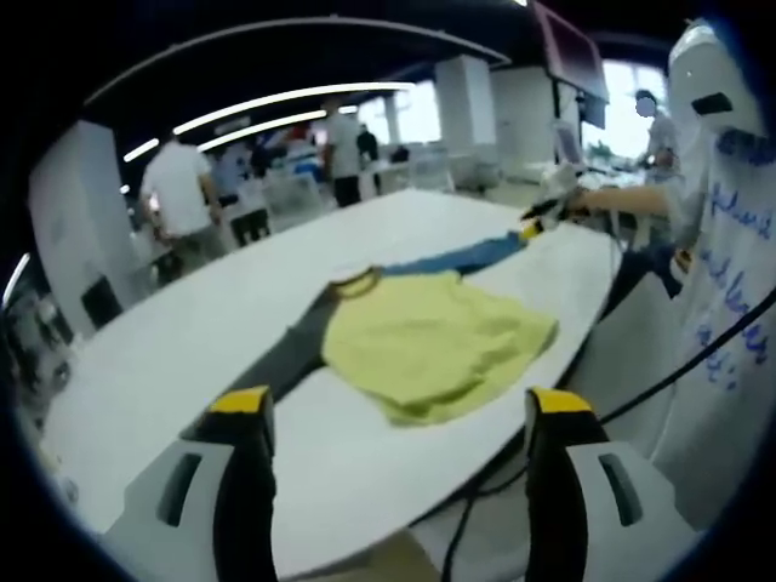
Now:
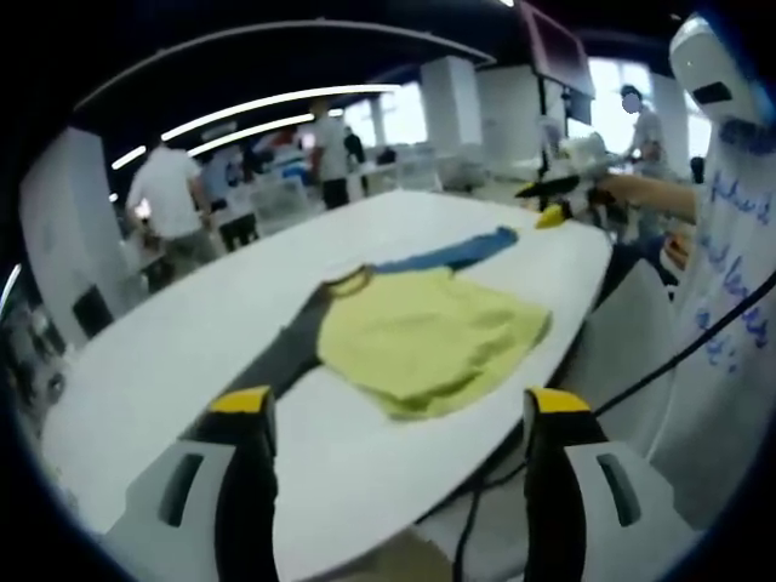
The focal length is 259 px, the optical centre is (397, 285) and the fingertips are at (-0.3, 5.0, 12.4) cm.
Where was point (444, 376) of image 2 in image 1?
[446, 383]
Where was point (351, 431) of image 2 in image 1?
[351, 433]
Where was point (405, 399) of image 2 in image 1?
[406, 404]
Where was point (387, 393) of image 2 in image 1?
[389, 398]
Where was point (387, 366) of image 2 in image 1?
[390, 371]
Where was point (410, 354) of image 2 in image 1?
[414, 359]
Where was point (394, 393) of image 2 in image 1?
[396, 398]
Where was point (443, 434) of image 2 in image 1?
[443, 440]
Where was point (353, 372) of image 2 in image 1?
[357, 375]
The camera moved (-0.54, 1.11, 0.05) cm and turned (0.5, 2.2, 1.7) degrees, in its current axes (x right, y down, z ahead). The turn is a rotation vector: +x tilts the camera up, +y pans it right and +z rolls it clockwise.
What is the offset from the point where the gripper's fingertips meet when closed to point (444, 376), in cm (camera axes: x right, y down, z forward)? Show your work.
Match in image 1: (446, 383)
Lens distortion: small
With the camera's turn undone = (446, 383) rotated by (-0.5, -2.2, -1.7) degrees = (439, 384)
Shift in y = 384 − 376 = 8 px, too small to triangulate
Estimated depth ≈ 32.6 cm
Right of the camera ≈ 6.2 cm
Down from the camera ≈ 12.2 cm
Offset = (right, down, depth) − fingertips = (6.2, 12.2, 32.6) − (-0.3, 5.0, 12.4) = (6.5, 7.2, 20.2) cm
If I closed now, would that point be between the fingertips? no
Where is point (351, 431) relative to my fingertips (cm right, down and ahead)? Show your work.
Match in image 1: (351, 433)
Lens distortion: too large to triangulate
Estimated depth ≈ 29.0 cm
Right of the camera ≈ -6.0 cm
Down from the camera ≈ 18.7 cm
Offset = (right, down, depth) − fingertips = (-6.0, 18.7, 29.0) − (-0.3, 5.0, 12.4) = (-5.7, 13.7, 16.6) cm
If I closed now, would that point be between the fingertips? no
